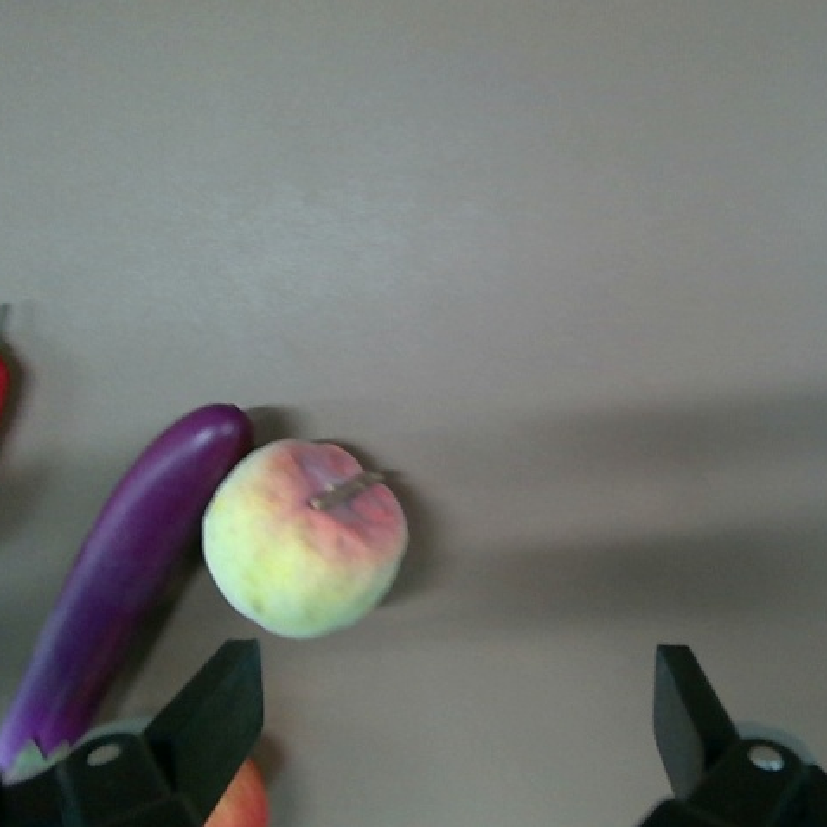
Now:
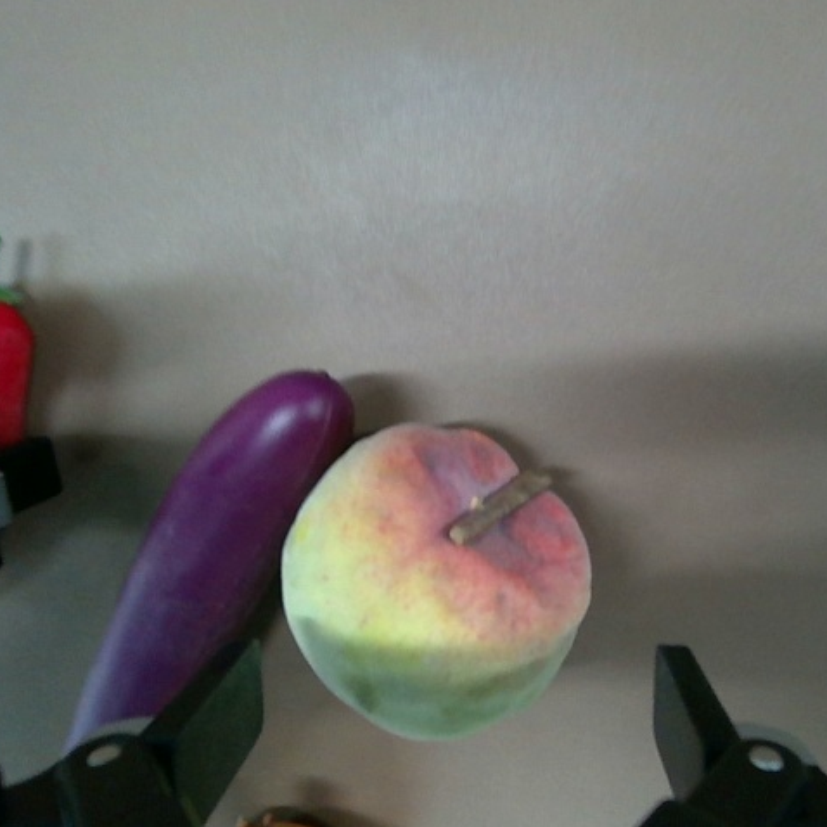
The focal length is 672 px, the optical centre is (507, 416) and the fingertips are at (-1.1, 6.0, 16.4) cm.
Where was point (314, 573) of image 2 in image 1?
[225, 528]
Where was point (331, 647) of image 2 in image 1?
[235, 574]
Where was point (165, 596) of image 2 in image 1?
[116, 555]
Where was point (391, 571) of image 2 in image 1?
[274, 524]
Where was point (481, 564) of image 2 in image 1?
[330, 521]
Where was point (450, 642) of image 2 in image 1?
[310, 566]
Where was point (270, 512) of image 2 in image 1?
[194, 497]
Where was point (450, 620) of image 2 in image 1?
[310, 553]
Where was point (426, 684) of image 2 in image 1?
[295, 594]
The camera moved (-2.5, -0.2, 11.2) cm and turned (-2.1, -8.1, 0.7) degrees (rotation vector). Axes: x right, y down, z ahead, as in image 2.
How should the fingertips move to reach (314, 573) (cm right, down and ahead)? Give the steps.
In image 1: (225, 528)
Lens distortion: small
With the camera's turn undone = (225, 528) rotated by (2.1, 8.1, -0.7) degrees = (333, 501)
Parallax in y = 501 - 573 = -72 px
Pixels from centre = 501 - 416 = 85 px
Depth = (focal length × move down - pixels from centre × move ahead) / parallax = (672 × (-0.2) - 85 × 11.2) / (-72) = (-134.4 - 952) / (-72) = -1086.4 / (-72) = 15.1 cm
Right of the camera = (x - centre x) × depth / focal length = (314 - 507) × 15.1 / 672 = -4.3 cm
Down from the camera = (y - centre y) × depth / focal length = (573 - 416) × 15.1 / 672 = 3.5 cm
Offset = (right, down, depth) - fingertips = (-4.3, 3.5, 15.1) - (-1.1, 6.0, 16.4) = (-3.2, -2.5, -1.3) cm
Between the fingers? no
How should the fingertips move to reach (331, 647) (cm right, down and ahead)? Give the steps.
In image 1: (235, 574)
Lens distortion: small
With the camera's turn undone = (235, 574) rotated by (2.1, 8.1, -0.7) degrees = (344, 544)
Parallax in y = 544 - 647 = -103 px
Pixels from centre = 544 - 416 = 128 px
Depth = (focal length × move down - pixels from centre × move ahead) / parallax = (672 × (-0.2) - 128 × 11.2) / (-103) = (-134.4 - 1433.6) / (-103) = -1568 / (-103) = 15.2 cm
Right of the camera = (x - centre x) × depth / focal length = (331 - 507) × 15.2 / 672 = -4.0 cm
Down from the camera = (y - centre y) × depth / focal length = (647 - 416) × 15.2 / 672 = 5.2 cm
Offset = (right, down, depth) - fingertips = (-4.0, 5.2, 15.2) - (-1.1, 6.0, 16.4) = (-2.9, -0.8, -1.2) cm
Between the fingers? maybe
